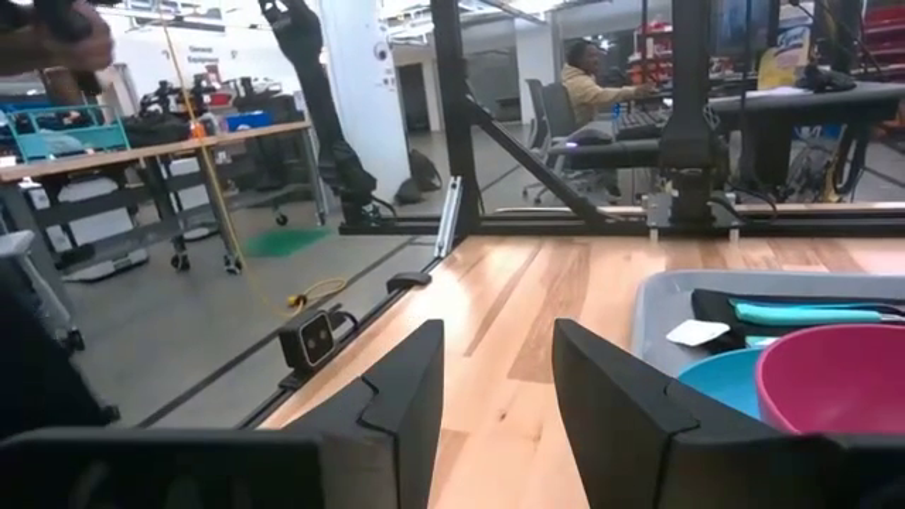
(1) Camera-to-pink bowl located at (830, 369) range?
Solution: Maybe 261 millimeters.
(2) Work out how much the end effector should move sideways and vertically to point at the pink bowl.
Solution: Shift 206 millimeters to the right and 97 millimeters down.
